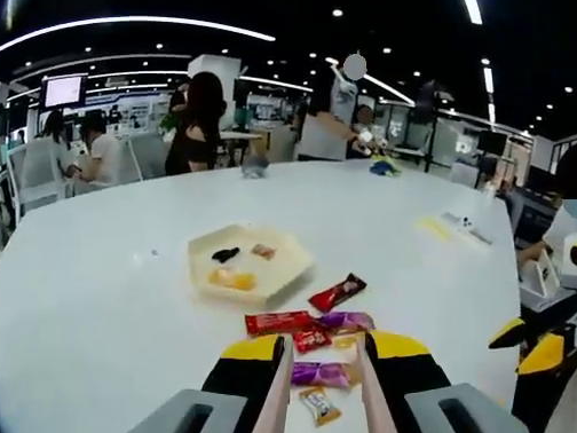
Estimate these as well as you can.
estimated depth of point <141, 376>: 188 mm
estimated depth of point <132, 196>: 693 mm
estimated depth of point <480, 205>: 973 mm
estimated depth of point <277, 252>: 447 mm
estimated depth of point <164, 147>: 1372 mm
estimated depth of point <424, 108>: 1786 mm
